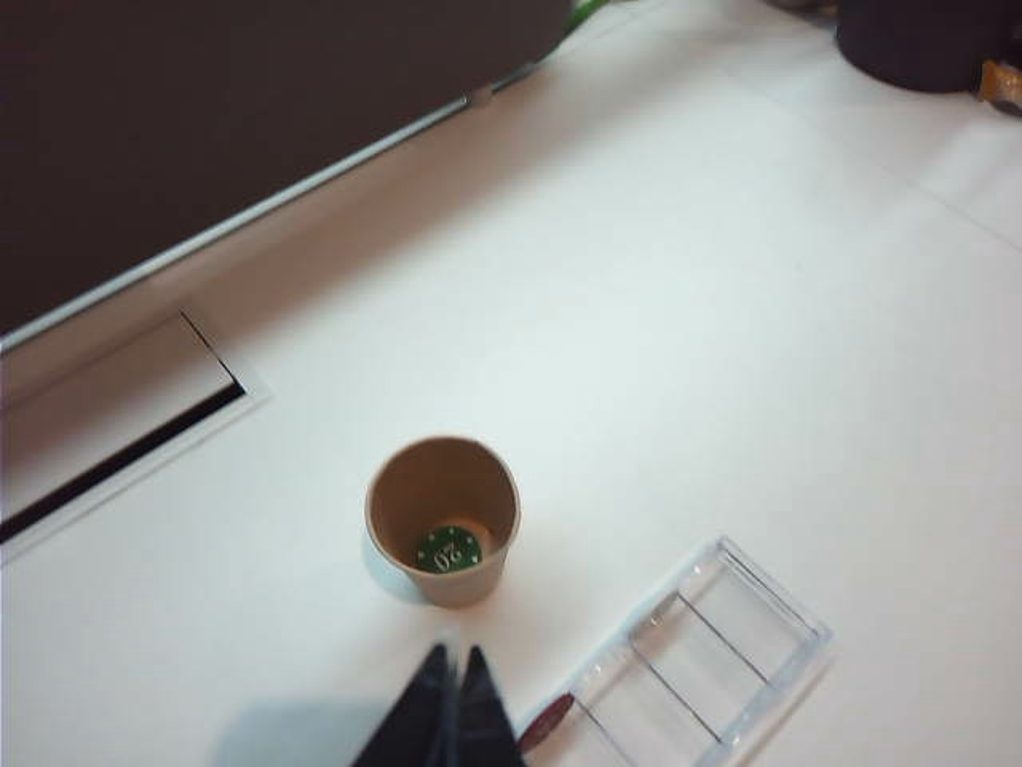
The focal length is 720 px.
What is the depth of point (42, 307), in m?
0.49
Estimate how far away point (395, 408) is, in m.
0.48
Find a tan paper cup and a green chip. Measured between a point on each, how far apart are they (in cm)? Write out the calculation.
Tan paper cup: pixel (444, 480), depth ≈ 40.0 cm
Green chip: pixel (449, 550), depth ≈ 42.3 cm
Difference across the image ≈ 4.4 cm
Depth difference = 42.3 - 40.0 = 2.3 cm
Straight-line distance = sqrt(difference across the image^2 + depth difference^2) = sqrt(4.4^2 + 2.3^2) = 5.0 cm
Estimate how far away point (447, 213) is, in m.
0.58
